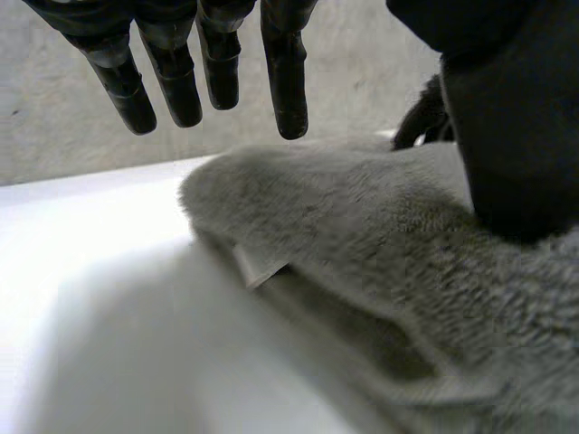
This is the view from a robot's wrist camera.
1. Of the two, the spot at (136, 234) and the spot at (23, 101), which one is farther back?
the spot at (23, 101)
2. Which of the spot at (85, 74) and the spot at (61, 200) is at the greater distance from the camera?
the spot at (85, 74)
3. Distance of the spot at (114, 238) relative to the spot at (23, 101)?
about 13.7 inches
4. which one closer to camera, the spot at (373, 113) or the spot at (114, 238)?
the spot at (114, 238)
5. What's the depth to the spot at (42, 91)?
about 19.6 inches
